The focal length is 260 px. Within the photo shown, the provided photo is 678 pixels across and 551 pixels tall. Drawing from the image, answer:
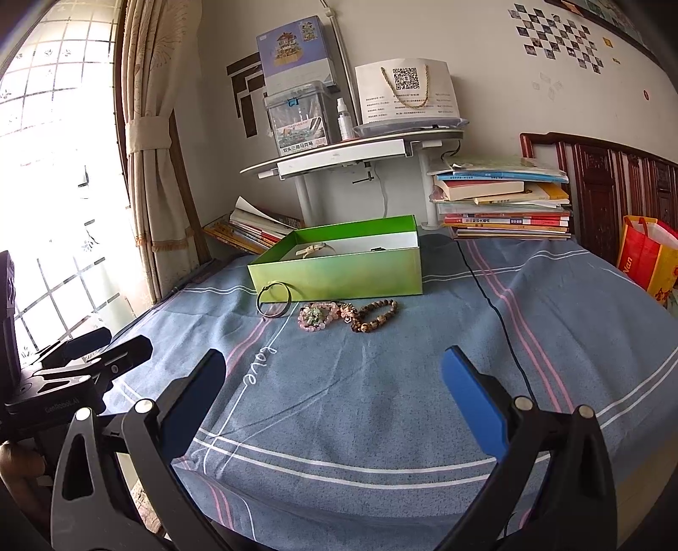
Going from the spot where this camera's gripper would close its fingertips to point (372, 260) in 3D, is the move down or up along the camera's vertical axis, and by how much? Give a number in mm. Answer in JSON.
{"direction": "up", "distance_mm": 58}

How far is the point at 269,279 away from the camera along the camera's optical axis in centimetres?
41.9

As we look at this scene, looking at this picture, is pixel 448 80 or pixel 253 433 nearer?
pixel 253 433

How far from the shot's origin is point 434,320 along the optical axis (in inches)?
12.04

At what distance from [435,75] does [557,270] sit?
0.504 metres

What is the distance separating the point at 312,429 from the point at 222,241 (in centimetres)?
69.5

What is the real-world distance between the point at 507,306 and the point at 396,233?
1.004 feet

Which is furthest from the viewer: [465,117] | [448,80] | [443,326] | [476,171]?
[465,117]

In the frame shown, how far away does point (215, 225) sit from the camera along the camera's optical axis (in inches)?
28.57

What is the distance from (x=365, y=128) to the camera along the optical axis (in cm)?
46.0

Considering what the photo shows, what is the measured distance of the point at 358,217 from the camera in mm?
774

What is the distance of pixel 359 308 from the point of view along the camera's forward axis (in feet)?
1.214

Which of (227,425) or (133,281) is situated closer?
(227,425)

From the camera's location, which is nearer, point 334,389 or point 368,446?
point 368,446

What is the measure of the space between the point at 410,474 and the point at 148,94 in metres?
0.824

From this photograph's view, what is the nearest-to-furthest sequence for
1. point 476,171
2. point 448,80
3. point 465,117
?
point 476,171, point 448,80, point 465,117

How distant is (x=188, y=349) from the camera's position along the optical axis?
34.8 centimetres

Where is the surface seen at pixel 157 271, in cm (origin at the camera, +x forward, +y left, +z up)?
(54.4, 44.3, 1.1)

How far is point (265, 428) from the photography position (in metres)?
0.205

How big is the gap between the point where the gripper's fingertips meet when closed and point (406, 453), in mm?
116

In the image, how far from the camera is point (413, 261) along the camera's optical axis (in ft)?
1.135

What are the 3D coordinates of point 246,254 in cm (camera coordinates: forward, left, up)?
(74.6, 26.4, 6.3)

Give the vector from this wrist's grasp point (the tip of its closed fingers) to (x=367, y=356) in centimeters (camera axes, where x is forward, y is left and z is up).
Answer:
(14.6, -3.4, -5.2)

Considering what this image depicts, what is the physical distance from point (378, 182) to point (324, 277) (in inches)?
17.51

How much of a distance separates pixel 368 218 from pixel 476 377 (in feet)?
2.383

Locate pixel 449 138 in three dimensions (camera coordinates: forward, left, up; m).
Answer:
(0.398, -0.210, 0.251)

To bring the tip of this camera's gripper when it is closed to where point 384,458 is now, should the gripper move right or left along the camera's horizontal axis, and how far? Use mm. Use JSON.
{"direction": "right", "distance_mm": 36}
